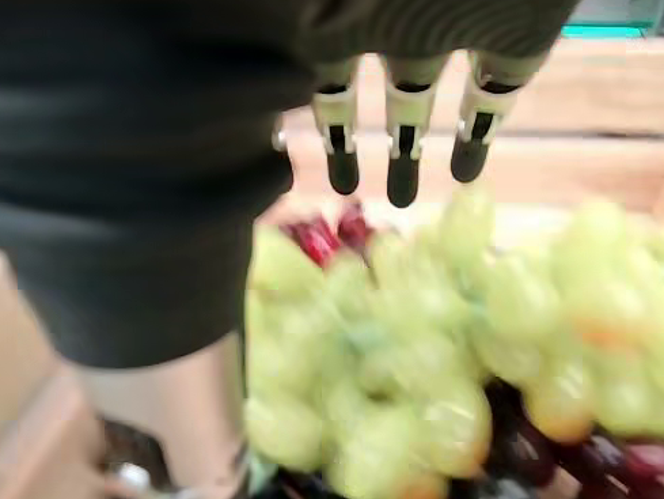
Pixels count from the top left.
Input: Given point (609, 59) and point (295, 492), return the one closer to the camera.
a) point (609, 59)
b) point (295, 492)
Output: b
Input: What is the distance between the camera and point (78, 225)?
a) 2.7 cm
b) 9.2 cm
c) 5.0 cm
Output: c
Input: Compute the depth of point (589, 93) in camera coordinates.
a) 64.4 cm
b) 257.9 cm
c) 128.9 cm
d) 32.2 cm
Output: d
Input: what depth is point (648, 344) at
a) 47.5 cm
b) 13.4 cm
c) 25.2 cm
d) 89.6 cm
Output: b
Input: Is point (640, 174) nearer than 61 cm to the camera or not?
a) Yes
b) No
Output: a
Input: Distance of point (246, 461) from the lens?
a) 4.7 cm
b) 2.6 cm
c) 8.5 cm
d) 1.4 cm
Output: c
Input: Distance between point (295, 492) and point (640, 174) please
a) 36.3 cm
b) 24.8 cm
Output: a
